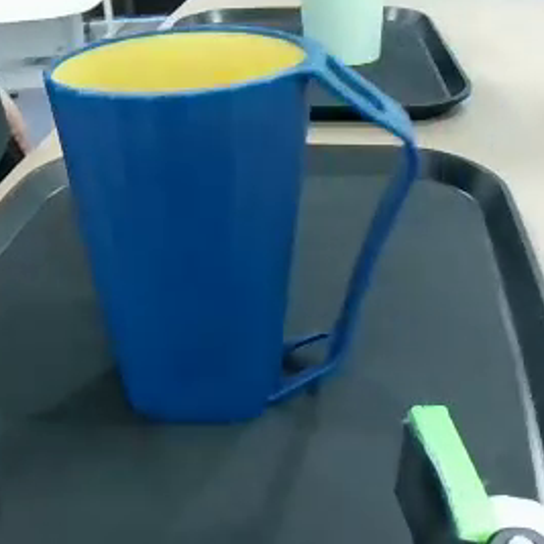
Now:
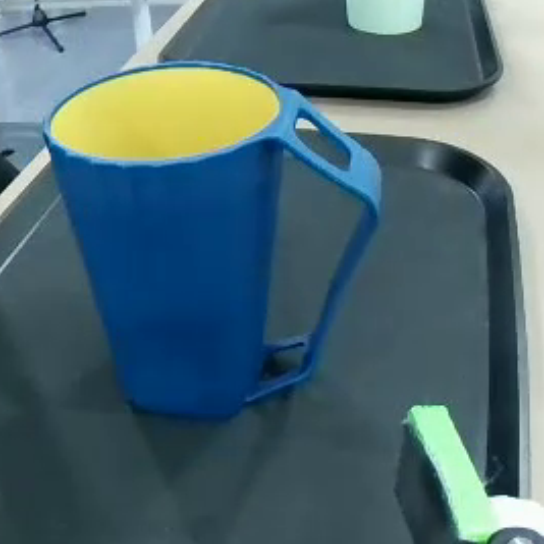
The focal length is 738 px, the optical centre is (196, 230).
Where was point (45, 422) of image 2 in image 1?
[40, 437]
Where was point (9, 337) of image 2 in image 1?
out of view
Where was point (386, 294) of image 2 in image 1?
[397, 287]
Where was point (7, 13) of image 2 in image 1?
out of view
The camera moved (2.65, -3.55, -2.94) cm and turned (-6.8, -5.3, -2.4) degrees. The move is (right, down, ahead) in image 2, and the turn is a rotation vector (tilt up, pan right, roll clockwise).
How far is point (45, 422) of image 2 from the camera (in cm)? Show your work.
Match in image 1: (40, 437)
Lens distortion: too large to triangulate
Depth ~ 27.4 cm
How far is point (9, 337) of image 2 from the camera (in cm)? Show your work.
Match in image 1: out of view, so can't triangulate
Depth ~ 31.8 cm
